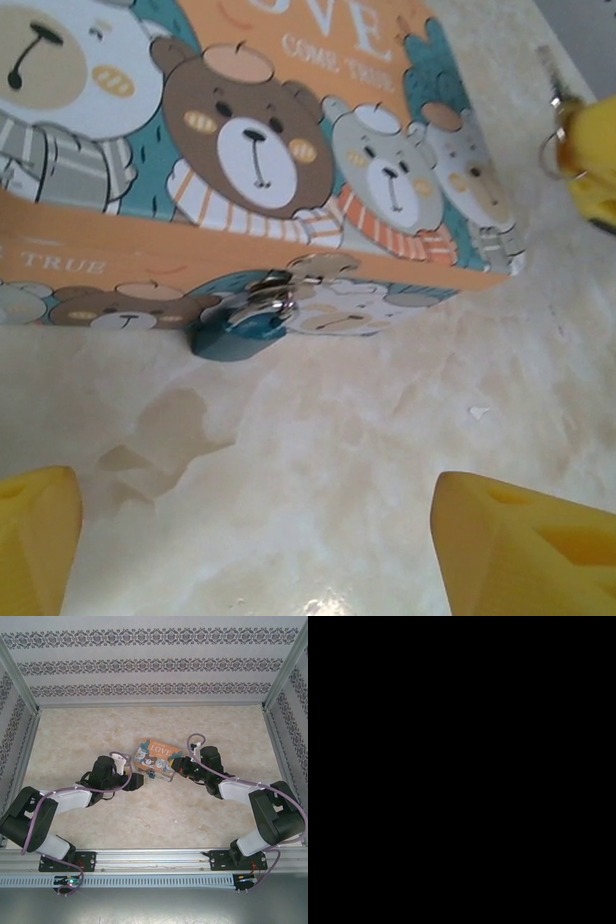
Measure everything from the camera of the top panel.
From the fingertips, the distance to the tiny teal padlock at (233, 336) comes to 3 in.
